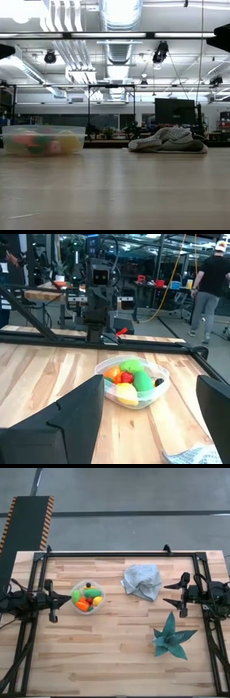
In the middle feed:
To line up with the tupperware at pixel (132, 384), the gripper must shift left.
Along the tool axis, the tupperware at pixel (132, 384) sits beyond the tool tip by 12.8 inches.
